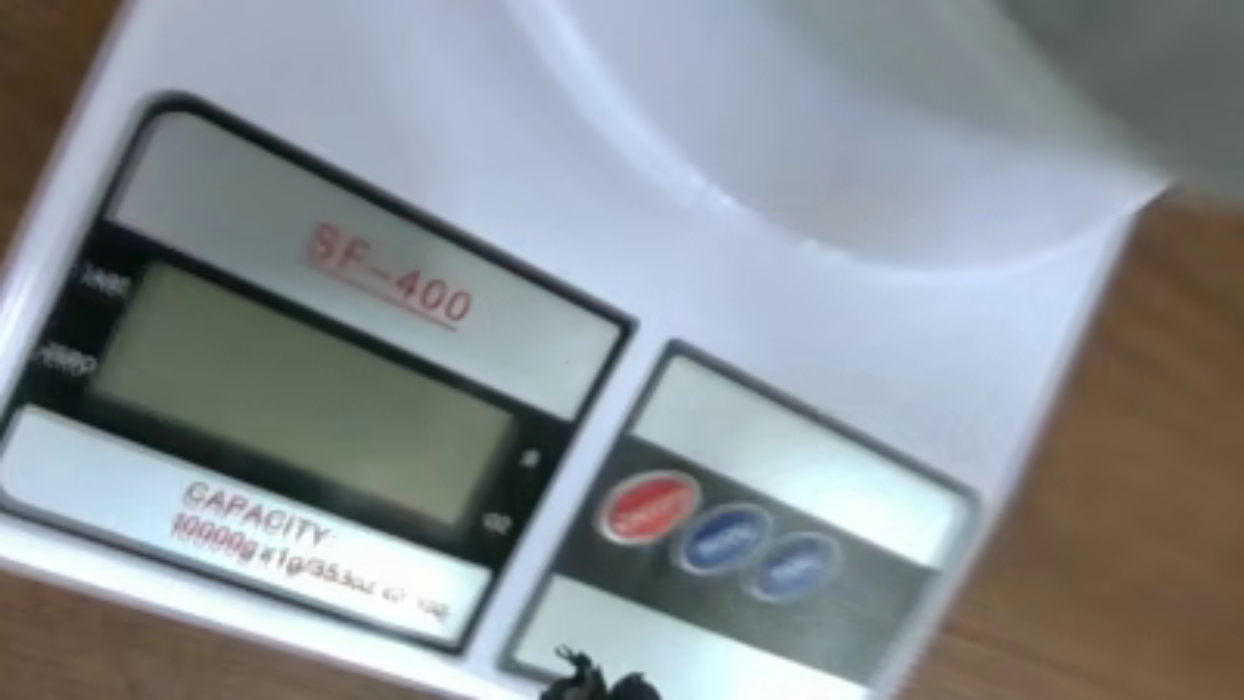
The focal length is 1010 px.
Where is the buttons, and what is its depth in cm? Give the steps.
Position in the image: (710, 533)
Opposite edges: (691, 571), (754, 508)
Size in the image = √((754 - 691)² + (571 - 508)²) = 89 px
Physical size ≈ 1.4 cm
Distance = focal length · physical size / size in the image = 1010 · 1.4 / 89 = 15.9 cm
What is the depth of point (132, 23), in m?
0.115
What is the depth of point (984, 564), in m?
0.209
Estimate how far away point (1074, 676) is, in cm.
22.4
